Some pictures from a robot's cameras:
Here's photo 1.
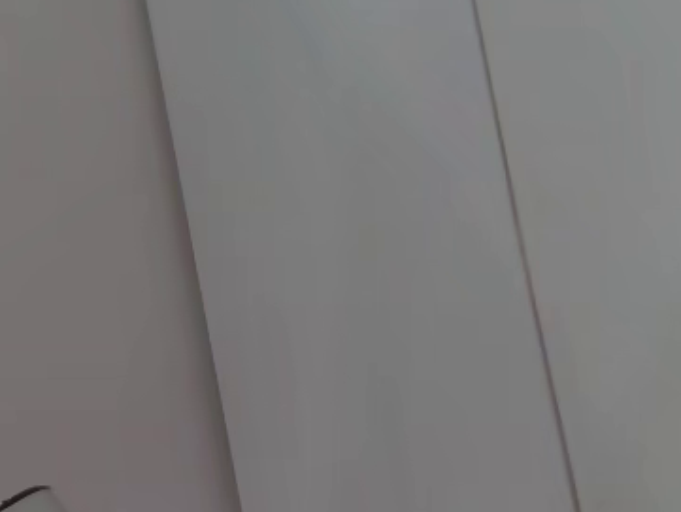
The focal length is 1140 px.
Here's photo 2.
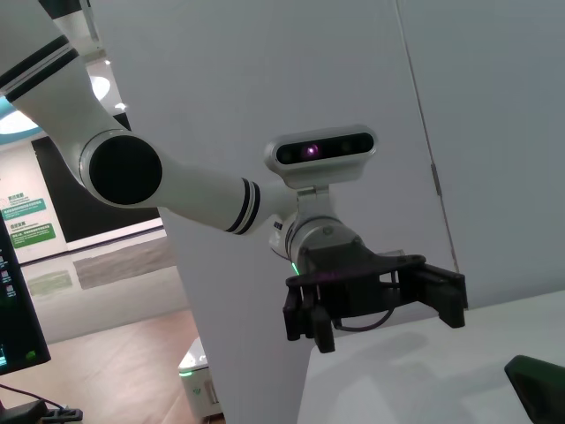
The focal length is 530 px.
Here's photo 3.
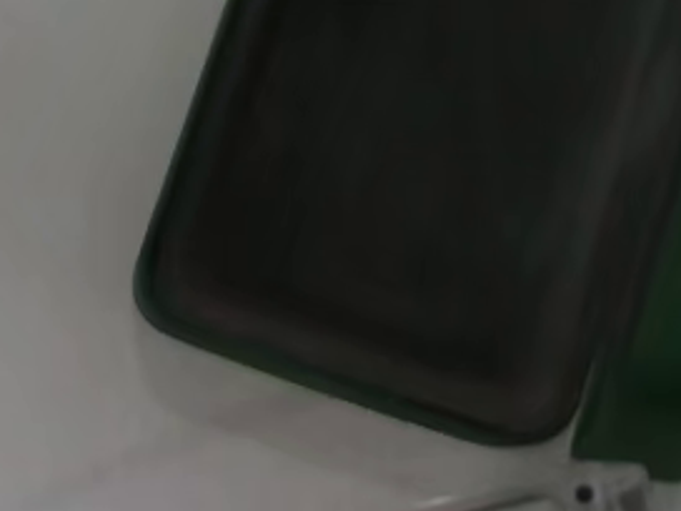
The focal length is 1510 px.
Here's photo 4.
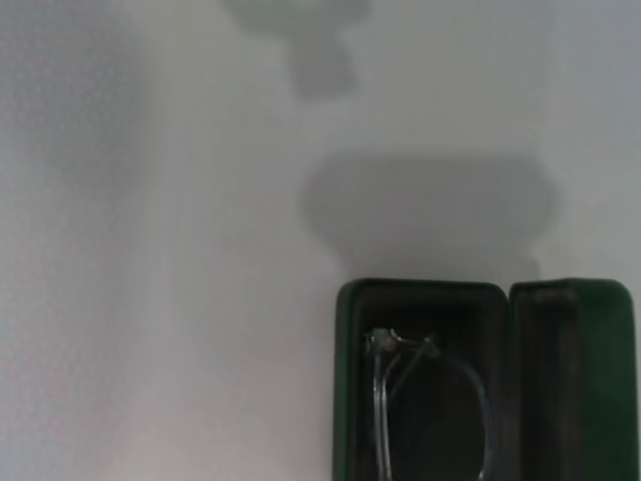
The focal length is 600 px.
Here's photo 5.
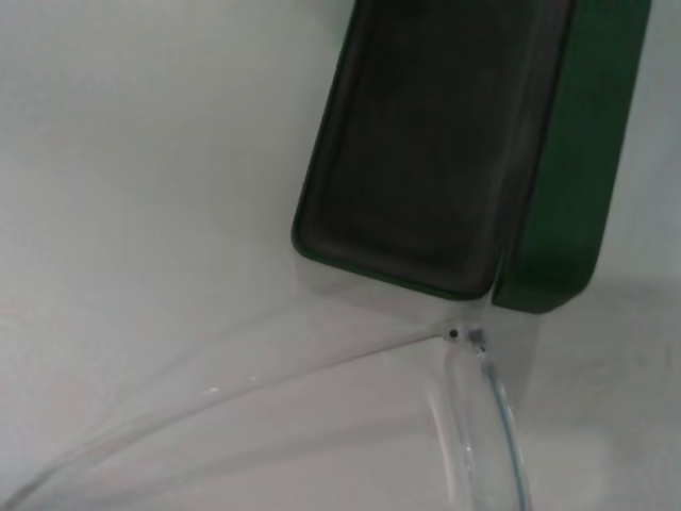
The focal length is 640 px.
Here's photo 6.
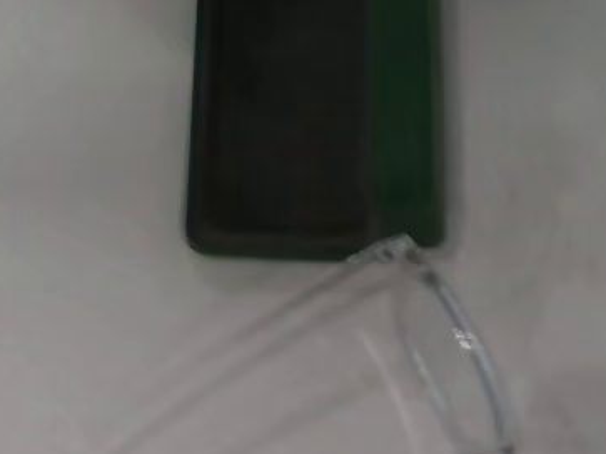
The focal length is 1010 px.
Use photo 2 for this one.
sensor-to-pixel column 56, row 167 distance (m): 4.081
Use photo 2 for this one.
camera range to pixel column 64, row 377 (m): 2.948
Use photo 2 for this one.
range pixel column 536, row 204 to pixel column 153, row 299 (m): 3.367
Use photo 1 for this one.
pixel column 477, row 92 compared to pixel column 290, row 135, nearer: pixel column 477, row 92
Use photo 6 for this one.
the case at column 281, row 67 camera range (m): 0.347
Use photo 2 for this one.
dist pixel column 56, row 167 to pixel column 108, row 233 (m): 0.628
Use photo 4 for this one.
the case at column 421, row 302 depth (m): 0.227
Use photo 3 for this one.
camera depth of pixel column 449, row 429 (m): 0.229
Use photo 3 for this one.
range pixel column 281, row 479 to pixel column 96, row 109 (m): 0.065
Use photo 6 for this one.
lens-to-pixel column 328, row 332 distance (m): 0.328
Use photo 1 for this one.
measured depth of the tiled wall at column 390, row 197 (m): 0.779
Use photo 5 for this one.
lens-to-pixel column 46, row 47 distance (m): 0.217
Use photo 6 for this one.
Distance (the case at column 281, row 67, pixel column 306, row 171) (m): 0.038
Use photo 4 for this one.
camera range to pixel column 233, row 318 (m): 0.224
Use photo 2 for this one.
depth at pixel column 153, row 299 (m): 3.777
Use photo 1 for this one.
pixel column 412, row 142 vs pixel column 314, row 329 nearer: pixel column 412, row 142
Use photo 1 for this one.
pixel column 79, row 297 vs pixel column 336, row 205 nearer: pixel column 336, row 205
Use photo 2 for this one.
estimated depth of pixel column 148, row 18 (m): 0.735
